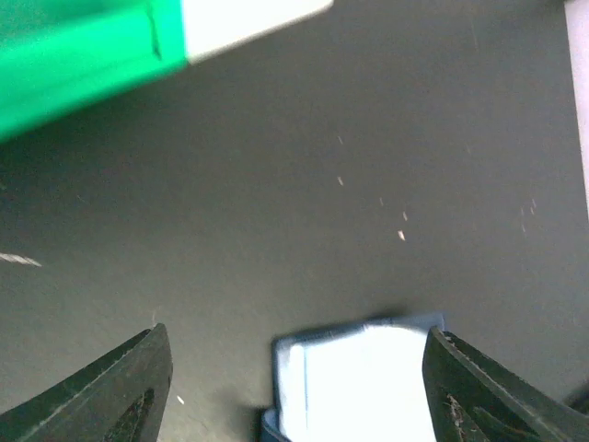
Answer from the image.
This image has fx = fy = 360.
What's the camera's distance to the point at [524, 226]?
0.453 m
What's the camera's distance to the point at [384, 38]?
0.322 m
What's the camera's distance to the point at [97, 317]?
0.172 m
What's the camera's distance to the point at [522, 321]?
0.429 m
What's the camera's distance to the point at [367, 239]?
0.285 m
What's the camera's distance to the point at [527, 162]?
0.476 m
